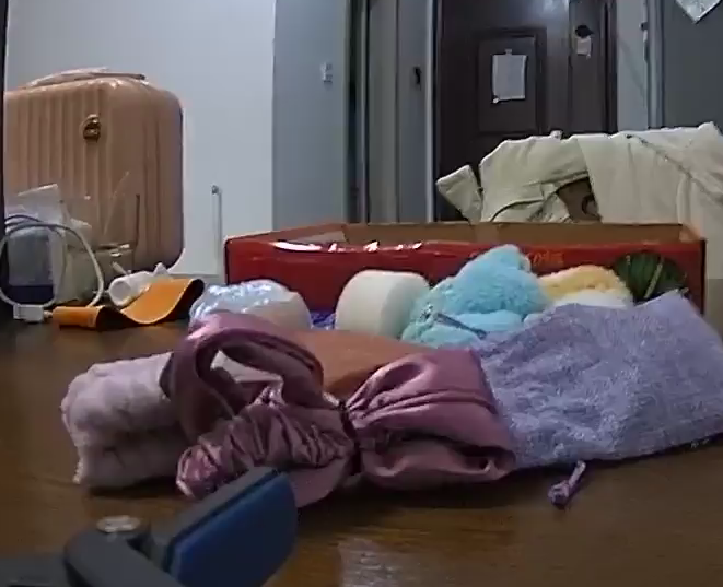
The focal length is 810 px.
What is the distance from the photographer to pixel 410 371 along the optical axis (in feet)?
0.946

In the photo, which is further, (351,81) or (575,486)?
(351,81)

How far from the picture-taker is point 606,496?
27.0 cm

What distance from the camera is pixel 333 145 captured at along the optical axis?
3777 mm

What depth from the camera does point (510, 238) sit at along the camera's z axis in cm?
71.8

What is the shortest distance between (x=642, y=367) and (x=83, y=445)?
8.88 inches

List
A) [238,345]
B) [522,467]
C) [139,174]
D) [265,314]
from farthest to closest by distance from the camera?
[139,174] → [265,314] → [522,467] → [238,345]

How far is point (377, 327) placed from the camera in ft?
1.416

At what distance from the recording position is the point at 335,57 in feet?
12.165

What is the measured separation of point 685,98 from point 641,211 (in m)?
2.003

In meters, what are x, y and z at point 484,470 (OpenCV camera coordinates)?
(0.041, 0.061, 0.273)

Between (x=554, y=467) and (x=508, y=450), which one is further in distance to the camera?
(x=554, y=467)

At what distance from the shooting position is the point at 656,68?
10.028ft

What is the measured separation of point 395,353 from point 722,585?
0.205 m

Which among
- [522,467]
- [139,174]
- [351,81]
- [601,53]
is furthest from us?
[601,53]

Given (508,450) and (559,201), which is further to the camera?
(559,201)

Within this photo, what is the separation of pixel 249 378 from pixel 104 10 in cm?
347.3

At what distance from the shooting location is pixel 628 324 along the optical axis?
339 millimetres

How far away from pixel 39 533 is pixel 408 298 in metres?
0.244

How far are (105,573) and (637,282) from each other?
0.440m

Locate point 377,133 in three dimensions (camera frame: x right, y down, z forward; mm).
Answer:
(75, -877, 4456)

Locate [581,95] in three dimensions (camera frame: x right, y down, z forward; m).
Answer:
(1.329, -1.233, 4.794)

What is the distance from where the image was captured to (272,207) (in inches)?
125.66
